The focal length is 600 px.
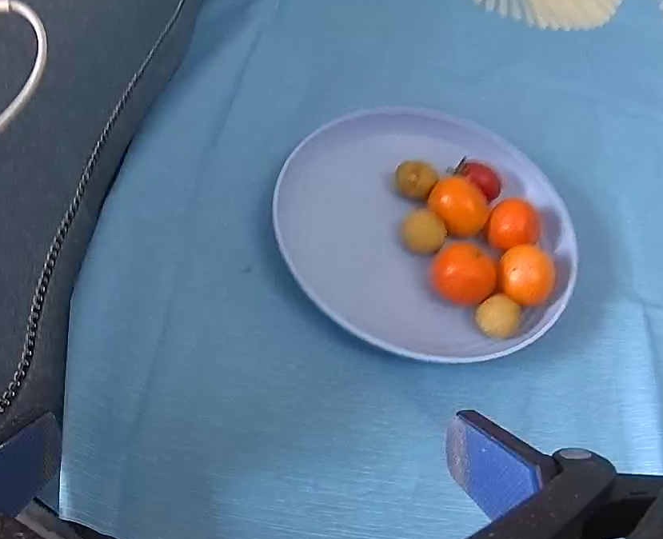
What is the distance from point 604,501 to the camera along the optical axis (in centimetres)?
8.6

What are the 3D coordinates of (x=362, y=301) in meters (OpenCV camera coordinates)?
(0.018, 0.019, 0.349)

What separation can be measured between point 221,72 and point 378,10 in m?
0.185

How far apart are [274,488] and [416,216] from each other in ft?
0.612

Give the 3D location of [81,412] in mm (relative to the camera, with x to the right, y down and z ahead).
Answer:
(-121, 70, 266)

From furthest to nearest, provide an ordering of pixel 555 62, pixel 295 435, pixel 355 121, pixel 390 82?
pixel 555 62 > pixel 390 82 > pixel 355 121 > pixel 295 435

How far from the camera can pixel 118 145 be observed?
1.262 ft

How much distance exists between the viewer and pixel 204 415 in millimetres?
304

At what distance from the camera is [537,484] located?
0.098 metres

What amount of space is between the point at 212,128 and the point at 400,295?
18.1 centimetres

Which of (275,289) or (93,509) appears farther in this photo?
(275,289)

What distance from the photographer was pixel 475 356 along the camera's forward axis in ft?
1.053

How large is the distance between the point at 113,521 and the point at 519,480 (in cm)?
21.8

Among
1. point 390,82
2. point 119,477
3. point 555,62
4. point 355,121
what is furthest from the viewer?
point 555,62

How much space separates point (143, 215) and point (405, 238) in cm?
16.3

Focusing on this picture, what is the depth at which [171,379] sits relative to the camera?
1.020 ft

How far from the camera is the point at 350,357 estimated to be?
0.334 meters

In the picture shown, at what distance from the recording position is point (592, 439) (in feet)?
1.053

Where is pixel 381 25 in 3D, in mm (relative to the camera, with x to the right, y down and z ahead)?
(51, -225, 520)

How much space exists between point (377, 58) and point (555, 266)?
0.240 metres

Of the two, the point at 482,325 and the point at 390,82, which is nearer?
the point at 482,325

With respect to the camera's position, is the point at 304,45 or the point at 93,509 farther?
the point at 304,45

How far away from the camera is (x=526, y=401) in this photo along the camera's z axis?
332 millimetres
